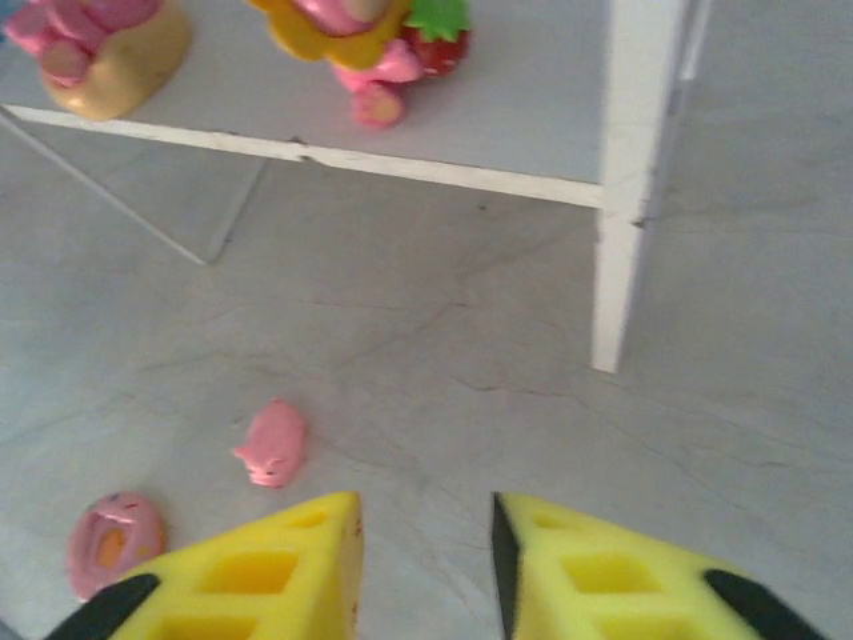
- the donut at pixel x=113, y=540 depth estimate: 30.5 cm
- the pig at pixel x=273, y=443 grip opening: 3.7 cm
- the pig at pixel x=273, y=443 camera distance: 29.2 cm
